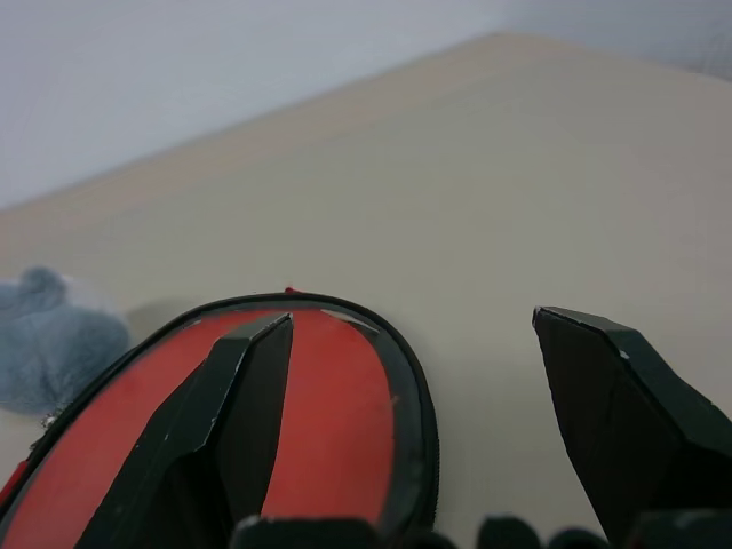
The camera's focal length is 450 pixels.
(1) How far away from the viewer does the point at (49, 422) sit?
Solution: approximately 23.2 cm
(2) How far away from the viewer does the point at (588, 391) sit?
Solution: approximately 7.9 cm
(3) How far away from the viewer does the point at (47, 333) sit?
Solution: approximately 23.5 cm
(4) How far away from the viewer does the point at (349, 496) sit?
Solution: approximately 15.4 cm
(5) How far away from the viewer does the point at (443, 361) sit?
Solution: approximately 20.1 cm
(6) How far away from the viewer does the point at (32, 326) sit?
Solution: approximately 23.5 cm
